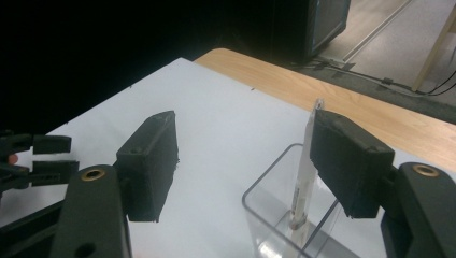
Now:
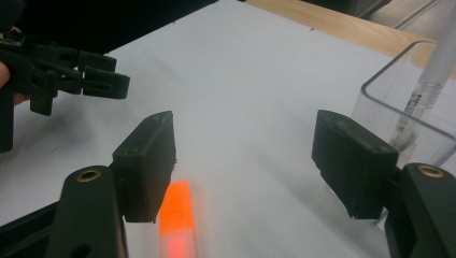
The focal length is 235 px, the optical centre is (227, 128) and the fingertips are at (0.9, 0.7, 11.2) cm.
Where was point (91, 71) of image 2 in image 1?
[39, 164]
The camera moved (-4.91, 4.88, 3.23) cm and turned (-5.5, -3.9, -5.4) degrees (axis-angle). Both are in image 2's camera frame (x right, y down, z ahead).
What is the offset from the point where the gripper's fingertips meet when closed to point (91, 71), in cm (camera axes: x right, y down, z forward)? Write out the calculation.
In image 1: (39, 164)
Lens distortion: small
Corrected for the turn = (39, 164) rotated by (5.5, 3.9, 5.4) degrees = (64, 124)
Disparity in y = 124 - 71 = 53 px
Pixels from centre = 124 - 128 = -4 px
Depth = (focal length · move down - pixels from centre · move ahead) / disparity = (235 · 4.88 - (-4) · 3.23) / 53 = (1146.8 - (-12.92)) / 53 = 1159.72 / 53 = 21.9 cm
Right of the camera ≈ -12.8 cm
Down from the camera ≈ -5.4 cm
Offset = (right, down, depth) - fingertips = (-12.8, -5.4, 21.9) - (0.9, 0.7, 11.2) = (-13.7, -6.1, 10.7) cm
Between the fingers? no
